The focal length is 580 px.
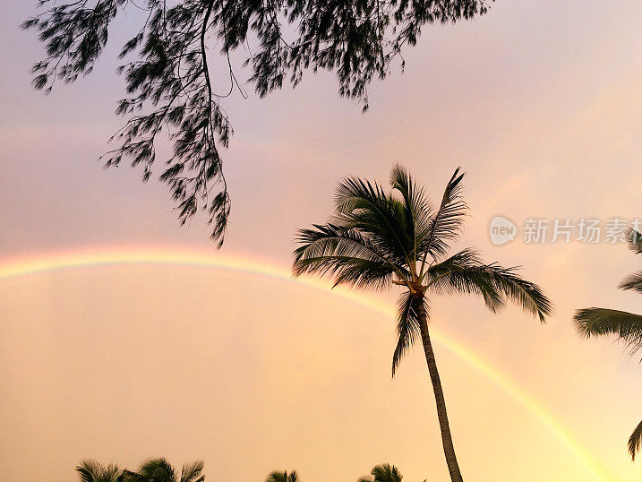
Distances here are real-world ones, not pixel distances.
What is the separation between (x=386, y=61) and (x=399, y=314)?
19.9ft

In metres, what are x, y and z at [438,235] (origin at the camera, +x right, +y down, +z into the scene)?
(2.73, -0.13, 13.45)

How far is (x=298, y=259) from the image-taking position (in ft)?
42.0

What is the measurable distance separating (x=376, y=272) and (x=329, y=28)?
21.1 ft

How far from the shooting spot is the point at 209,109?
801 centimetres

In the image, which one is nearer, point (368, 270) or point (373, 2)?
point (373, 2)

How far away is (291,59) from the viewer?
26.8ft

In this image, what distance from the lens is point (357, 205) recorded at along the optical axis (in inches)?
521

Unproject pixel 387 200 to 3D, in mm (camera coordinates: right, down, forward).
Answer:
(1539, -945, 13446)

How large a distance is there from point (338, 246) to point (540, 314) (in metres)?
4.53

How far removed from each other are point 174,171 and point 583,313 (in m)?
9.68

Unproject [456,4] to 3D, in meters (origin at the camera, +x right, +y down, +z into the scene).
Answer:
(1.95, -3.42, 8.29)

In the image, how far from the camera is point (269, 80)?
8300 millimetres

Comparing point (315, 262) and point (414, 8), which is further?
point (315, 262)

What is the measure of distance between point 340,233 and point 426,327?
2844mm

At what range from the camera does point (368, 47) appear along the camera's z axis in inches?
325

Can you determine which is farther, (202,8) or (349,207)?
(349,207)

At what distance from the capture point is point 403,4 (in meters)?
8.02

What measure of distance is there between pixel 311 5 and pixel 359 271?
668cm

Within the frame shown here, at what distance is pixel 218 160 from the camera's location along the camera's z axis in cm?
809

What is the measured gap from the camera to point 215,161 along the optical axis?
808 cm
